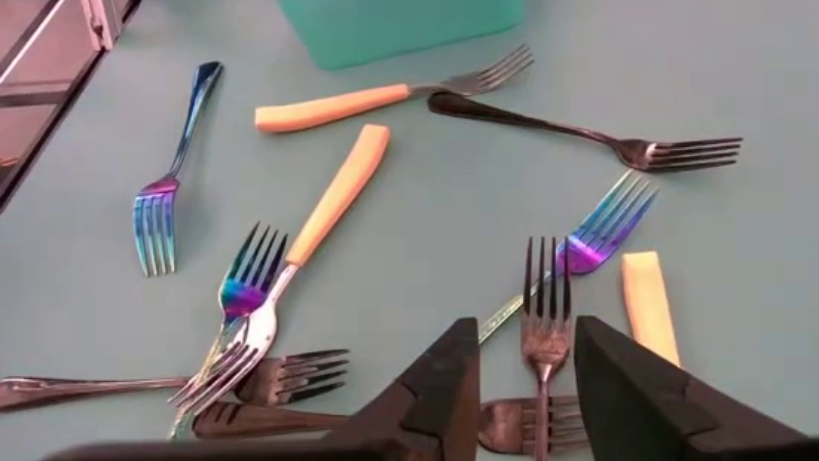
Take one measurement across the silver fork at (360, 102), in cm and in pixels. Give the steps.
Actual size ≈ 20.6 cm
Endpoints: (258, 127), (532, 62)
Apparent size = √((532 − 258)² + (127 − 62)²) = 282 px
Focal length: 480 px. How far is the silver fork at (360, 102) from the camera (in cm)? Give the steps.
Depth = focal length × actual size / apparent size = 480 × 20.6 / 282 = 35.1 cm
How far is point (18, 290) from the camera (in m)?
0.302
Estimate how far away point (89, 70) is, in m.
0.419
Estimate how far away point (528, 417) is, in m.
0.228
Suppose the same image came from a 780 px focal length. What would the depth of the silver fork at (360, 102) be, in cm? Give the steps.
Depth = focal length × actual size / apparent size = 780 × 20.6 / 282 = 57.0 cm
